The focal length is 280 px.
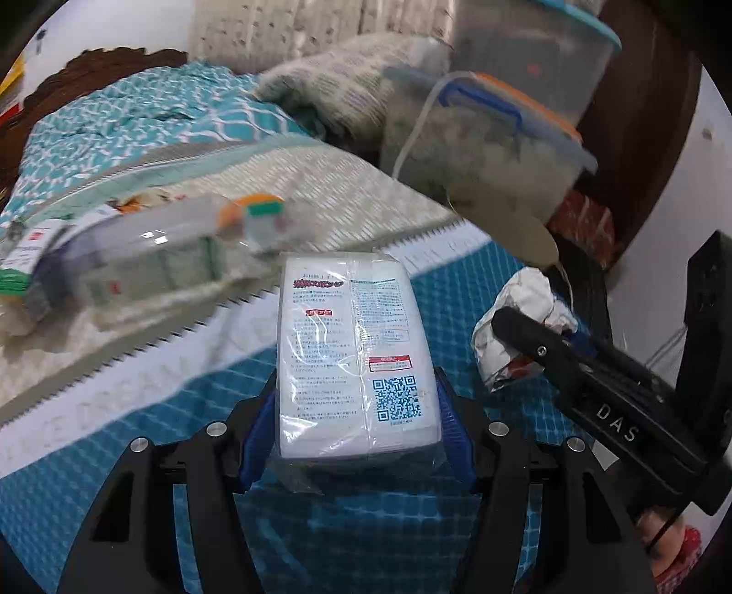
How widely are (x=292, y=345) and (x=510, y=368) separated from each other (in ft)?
0.388

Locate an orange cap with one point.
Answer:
(229, 214)

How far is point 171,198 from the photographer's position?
28.5cm

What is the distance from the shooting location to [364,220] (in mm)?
295

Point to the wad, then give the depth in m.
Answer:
(528, 293), 0.136 m

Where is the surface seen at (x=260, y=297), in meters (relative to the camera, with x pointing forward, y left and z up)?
(0.198, 0.073, 0.007)

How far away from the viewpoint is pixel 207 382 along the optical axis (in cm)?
14.5

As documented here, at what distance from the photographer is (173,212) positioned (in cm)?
15.9

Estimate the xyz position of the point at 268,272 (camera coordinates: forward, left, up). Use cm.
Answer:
(21.6, 7.3, 2.7)

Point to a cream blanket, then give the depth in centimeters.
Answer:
(320,192), 33.0 centimeters

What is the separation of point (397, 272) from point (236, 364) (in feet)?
0.359

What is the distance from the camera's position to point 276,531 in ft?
0.325

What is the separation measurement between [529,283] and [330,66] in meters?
0.672

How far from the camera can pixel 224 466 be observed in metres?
0.061

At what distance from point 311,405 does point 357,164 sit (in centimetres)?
42.3

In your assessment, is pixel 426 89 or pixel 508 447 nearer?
pixel 508 447

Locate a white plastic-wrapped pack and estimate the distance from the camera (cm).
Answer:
(354, 352), 10.5 cm

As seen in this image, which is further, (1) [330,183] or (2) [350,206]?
(1) [330,183]

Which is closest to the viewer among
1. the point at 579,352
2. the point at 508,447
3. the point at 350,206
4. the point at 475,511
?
the point at 508,447

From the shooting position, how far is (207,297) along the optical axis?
0.616ft

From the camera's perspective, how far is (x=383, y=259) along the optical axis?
138mm
